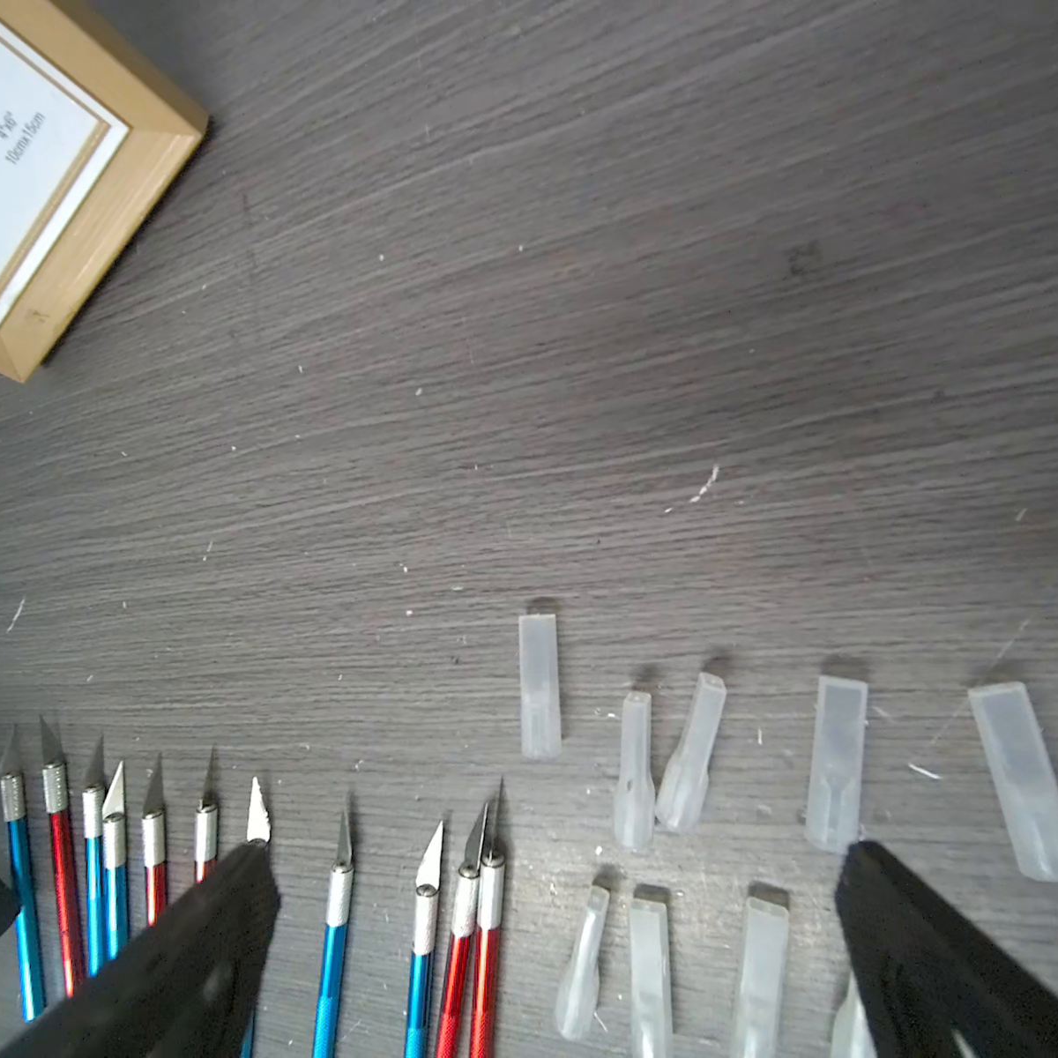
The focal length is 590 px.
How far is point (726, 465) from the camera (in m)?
0.170
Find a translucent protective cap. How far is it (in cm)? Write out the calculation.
Position in the image: (1024, 777)
Endpoints: (996, 684), (1055, 881)
Apparent size = √((1055 - 996)² + (881 - 684)²) = 206 px
True size ≈ 4.7 cm
Depth = focal length × true size / apparent size = 590 × 4.7 / 206 = 13.5 cm
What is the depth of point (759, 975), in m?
0.171
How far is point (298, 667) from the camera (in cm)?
23.7
